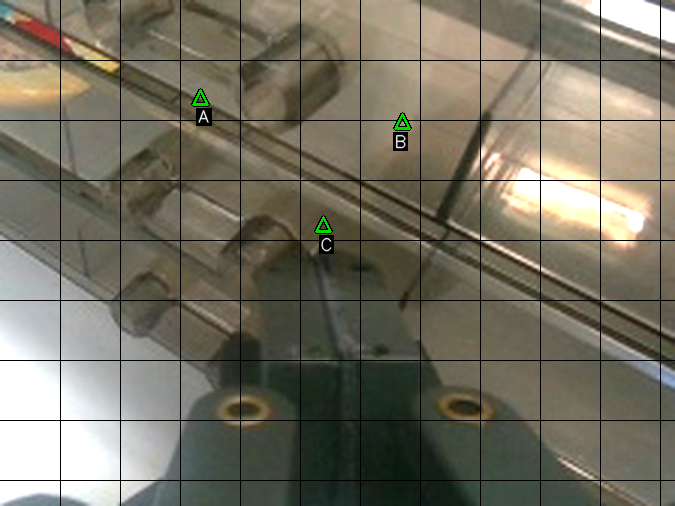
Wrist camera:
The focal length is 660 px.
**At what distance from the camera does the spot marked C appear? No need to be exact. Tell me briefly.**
Around 87 mm.

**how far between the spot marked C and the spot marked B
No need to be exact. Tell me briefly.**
Roughly 16 mm.

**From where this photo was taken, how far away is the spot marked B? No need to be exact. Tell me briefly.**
It's 84 mm away.

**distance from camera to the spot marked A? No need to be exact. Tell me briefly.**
Looks like 97 mm.

